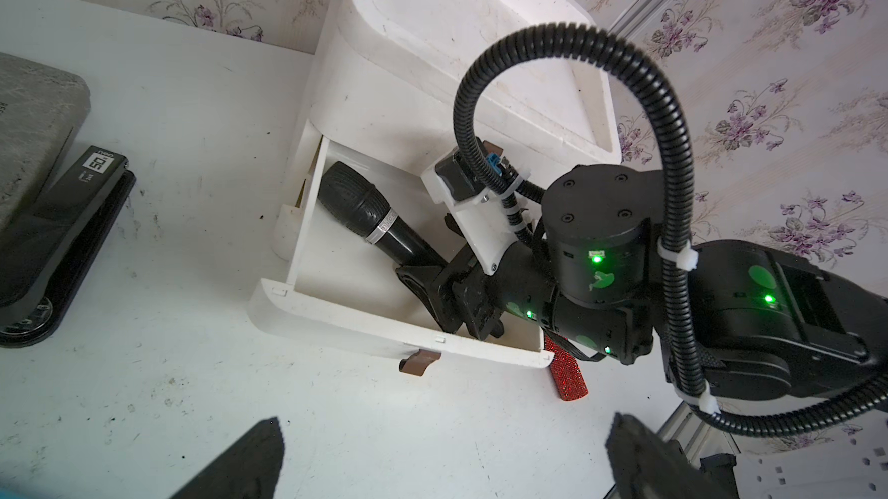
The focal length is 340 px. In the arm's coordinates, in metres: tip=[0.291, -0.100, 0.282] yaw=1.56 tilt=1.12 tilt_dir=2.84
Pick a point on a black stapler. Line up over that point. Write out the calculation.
Black stapler: at (51, 238)
Going straight down, the gripper lands at: (287, 463)
Error right in the picture ≈ -0.192 m
Error up in the picture ≈ 0.120 m
Picture right, in the arm's axes = (cos(yaw), sin(yaw)) = (cos(1.56), sin(1.56)) = (0.011, 1.000)
Picture up, in the arm's axes = (-sin(yaw), cos(yaw)) = (-1.000, 0.011)
Move = error right × picture right + error up × picture up = -0.192 × (0.011, 1.000) + 0.120 × (-1.000, 0.011) = (-0.122, -0.191) m
Target = tip + move = (0.291, -0.100) + (-0.122, -0.191) = (0.169, -0.291) m
Length of the move = √((-0.122)² + (-0.191)²) = 0.227 m
Lined up before moving (within 0.02 m)? 0.227 ≥ 0.02, so no
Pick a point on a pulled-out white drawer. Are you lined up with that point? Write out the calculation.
Pulled-out white drawer: at (370, 332)
Going straight down, the gripper lands at: (287, 463)
Error right in the picture ≈ 0.005 m
Error up in the picture ≈ 0.060 m
Picture right, in the arm's axes = (cos(yaw), sin(yaw)) = (cos(1.56), sin(1.56)) = (0.011, 1.000)
Picture up, in the arm's axes = (-sin(yaw), cos(yaw)) = (-1.000, 0.011)
Move = error right × picture right + error up × picture up = 0.005 × (0.011, 1.000) + 0.060 × (-1.000, 0.011) = (-0.060, 0.006) m
Target = tip + move = (0.291, -0.100) + (-0.060, 0.006) = (0.231, -0.094) m
Length of the move = √((-0.060)² + 0.006²) = 0.060 m
Lined up (within 0.02 m)? 0.060 ≥ 0.02, so no
